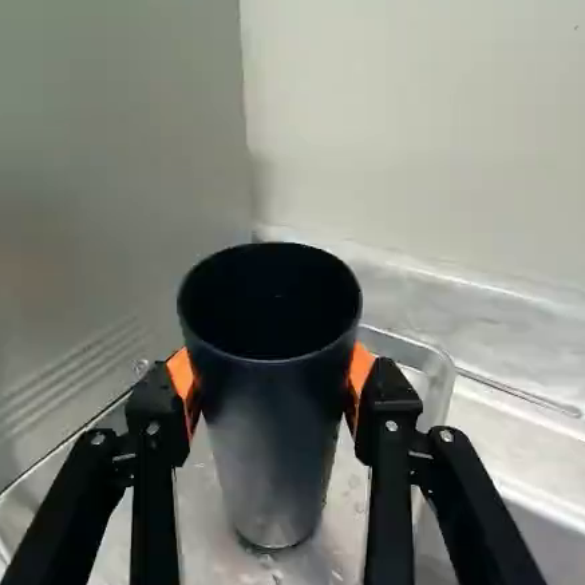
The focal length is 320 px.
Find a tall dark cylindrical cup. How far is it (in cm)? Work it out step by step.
Pixel: (271, 309)
Opposite edges: (255, 244), (321, 513)
Size in pixels = √((321 - 255)² + (513 - 244)²) = 277 px
Actual size ≈ 15.3 cm
Distance = focal length × actual size / size in pixels = 320 × 15.3 / 277 = 17.7 cm
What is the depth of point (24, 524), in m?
0.21
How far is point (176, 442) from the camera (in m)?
0.13
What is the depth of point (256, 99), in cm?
36.6
